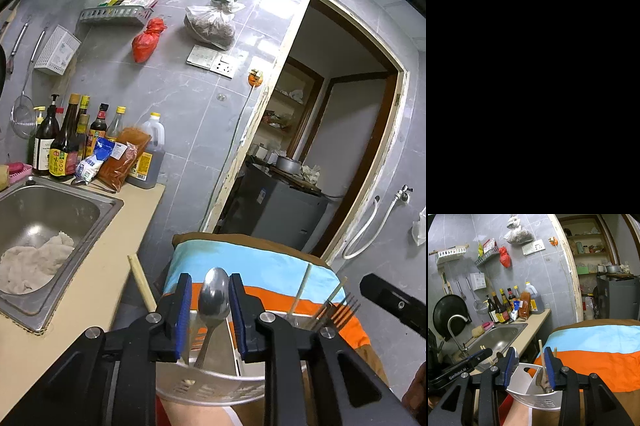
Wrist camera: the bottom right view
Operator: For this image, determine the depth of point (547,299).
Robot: It's roughly 30.6 in from the lens.
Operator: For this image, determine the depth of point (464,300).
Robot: It's roughly 26.1 in from the lens.
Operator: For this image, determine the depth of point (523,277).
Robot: It's roughly 29.9 in from the lens.
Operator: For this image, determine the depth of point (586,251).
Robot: It's roughly 52.8 in from the lens.
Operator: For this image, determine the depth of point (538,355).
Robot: It's roughly 15.6 in from the lens.
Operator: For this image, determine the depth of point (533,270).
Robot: It's roughly 27.4 in from the lens.
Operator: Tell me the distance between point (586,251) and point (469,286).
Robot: Around 75.3 in.
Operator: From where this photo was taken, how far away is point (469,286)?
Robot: It's 27.4 in away.
